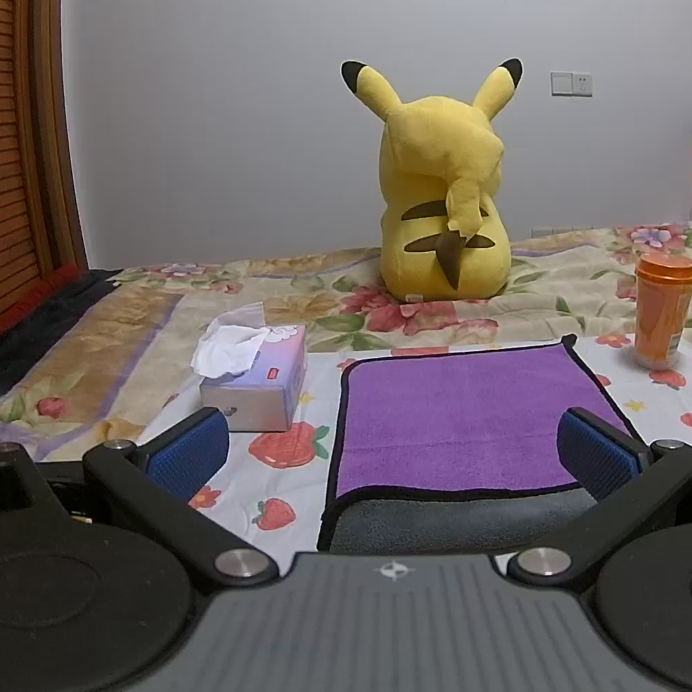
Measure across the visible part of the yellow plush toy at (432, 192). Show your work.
Actual size ≈ 35.4 cm
Edges: (432, 97), (434, 300)
Size in pixels = √((434 - 432)² + (300 - 97)²) = 203 px
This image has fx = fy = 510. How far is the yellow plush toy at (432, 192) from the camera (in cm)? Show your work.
Depth = focal length · actual size / size in pixels = 510 · 35.4 / 203 = 88.9 cm
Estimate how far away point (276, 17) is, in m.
1.62
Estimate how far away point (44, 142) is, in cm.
80.6
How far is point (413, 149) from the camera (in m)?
0.82
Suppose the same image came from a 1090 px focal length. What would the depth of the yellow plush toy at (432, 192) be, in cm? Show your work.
Depth = focal length · actual size / size in pixels = 1090 · 35.4 / 203 = 190.1 cm
